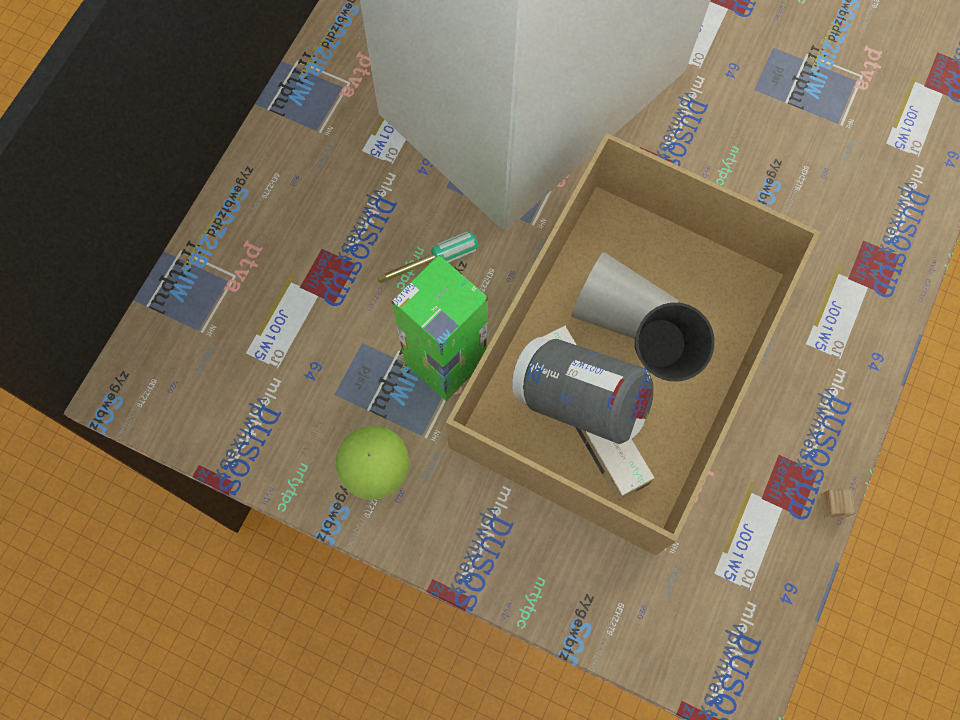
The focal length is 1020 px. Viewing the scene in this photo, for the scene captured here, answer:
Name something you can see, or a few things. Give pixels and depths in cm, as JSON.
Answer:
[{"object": "box", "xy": [442, 326], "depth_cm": 98.3}, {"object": "screwdriver", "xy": [443, 248], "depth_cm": 120.7}]

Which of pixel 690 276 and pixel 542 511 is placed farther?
pixel 690 276

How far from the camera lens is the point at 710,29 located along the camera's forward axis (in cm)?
132.9

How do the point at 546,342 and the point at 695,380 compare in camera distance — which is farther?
the point at 695,380

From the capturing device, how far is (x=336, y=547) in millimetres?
1126

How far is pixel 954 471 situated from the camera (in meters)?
2.10

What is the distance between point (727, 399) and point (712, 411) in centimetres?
3.6

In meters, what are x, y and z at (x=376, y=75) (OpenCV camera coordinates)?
(-0.122, -0.334, 1.195)

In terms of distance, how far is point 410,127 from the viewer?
1.23 meters

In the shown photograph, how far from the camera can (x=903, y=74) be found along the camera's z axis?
4.300 feet

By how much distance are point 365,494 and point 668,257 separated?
0.46 m

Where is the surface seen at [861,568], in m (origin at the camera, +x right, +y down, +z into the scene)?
(0.766, 0.419, 2.043)

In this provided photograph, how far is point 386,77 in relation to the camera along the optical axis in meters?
1.17

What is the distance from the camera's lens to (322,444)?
115.9cm

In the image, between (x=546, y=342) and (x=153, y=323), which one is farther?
(x=153, y=323)

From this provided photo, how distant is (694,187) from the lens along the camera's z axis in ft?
3.77

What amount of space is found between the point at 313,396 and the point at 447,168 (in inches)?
12.59

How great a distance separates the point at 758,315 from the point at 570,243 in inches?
9.41
